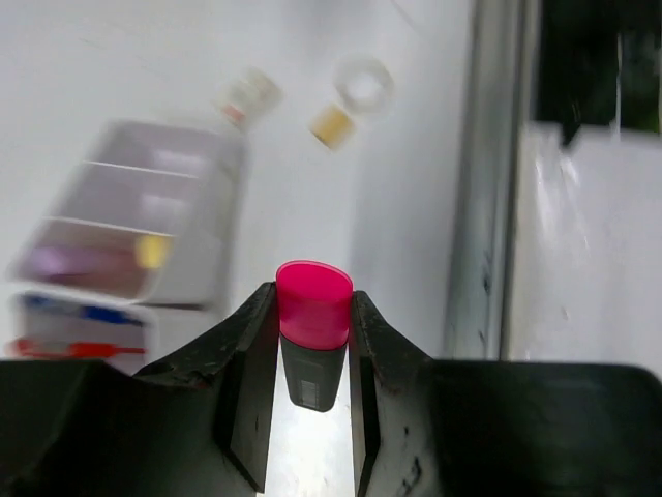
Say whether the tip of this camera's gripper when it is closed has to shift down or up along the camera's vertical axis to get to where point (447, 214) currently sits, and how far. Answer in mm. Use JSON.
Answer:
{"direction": "up", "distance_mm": 52}

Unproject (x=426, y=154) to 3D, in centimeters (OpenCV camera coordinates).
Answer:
(9.3, -9.4, 39.4)

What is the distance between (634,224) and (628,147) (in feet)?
0.239

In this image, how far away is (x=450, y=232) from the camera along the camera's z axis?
38.1cm

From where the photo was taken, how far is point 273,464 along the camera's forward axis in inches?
14.13

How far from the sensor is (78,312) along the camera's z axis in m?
0.287

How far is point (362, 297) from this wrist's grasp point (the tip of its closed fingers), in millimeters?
24

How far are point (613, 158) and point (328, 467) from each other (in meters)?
0.383

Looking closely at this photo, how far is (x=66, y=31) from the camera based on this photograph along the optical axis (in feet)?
1.469

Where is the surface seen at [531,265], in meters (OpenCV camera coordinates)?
(0.180, 0.012, 0.364)

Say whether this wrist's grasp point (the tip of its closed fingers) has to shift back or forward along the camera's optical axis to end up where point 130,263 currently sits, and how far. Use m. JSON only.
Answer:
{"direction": "forward", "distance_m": 0.137}

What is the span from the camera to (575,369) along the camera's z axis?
3.4 centimetres

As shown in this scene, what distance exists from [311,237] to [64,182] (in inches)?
10.50

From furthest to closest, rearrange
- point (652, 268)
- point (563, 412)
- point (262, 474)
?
point (652, 268) → point (262, 474) → point (563, 412)

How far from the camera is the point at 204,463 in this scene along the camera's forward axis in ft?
0.216

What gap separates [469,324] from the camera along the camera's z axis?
370mm

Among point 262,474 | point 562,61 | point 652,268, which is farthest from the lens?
point 562,61

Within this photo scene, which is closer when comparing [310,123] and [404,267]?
[404,267]

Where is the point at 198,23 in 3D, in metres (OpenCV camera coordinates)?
(-0.144, -0.248, 0.437)

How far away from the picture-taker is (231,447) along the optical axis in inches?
2.98

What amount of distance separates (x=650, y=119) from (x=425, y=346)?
303 mm

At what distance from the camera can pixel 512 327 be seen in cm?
35.8

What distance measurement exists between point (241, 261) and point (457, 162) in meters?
0.229

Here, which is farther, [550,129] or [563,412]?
[550,129]

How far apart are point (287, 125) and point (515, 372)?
40.5 cm

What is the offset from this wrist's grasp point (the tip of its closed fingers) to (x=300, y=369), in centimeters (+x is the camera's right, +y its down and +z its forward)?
(-0.6, 2.9, 1.1)
